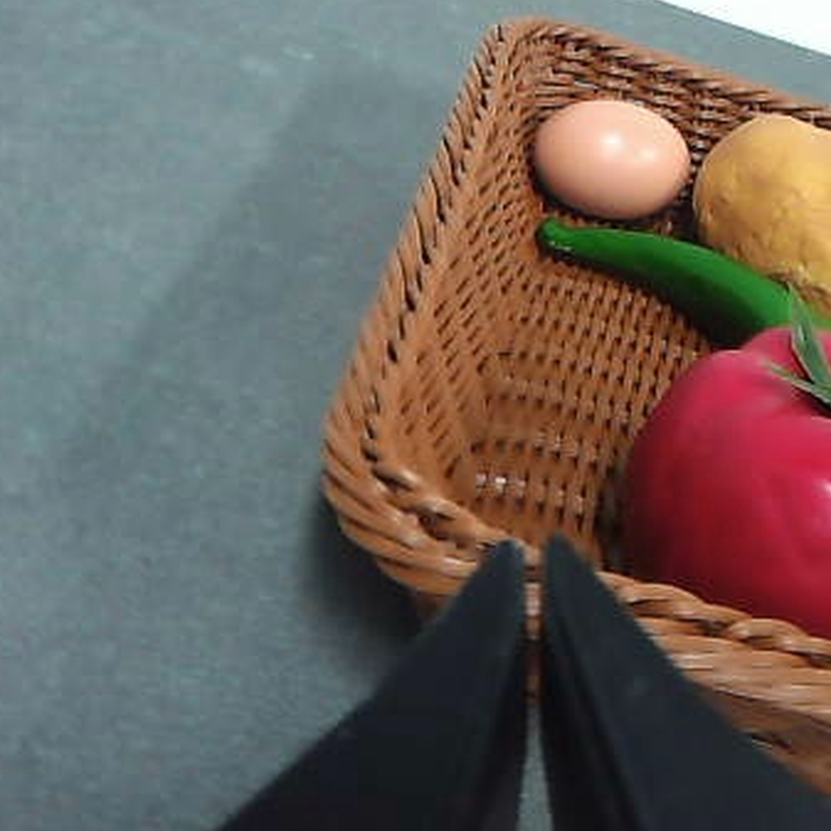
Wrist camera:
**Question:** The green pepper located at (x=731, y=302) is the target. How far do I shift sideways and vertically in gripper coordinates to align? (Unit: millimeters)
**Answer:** Right: 62 mm and down: 54 mm.

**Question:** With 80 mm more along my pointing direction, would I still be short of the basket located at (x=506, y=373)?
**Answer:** Yes.

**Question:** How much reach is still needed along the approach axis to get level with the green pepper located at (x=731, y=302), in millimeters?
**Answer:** 230 mm.

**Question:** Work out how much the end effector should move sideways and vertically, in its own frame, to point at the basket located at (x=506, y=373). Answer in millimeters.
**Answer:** Left: 9 mm and down: 64 mm.

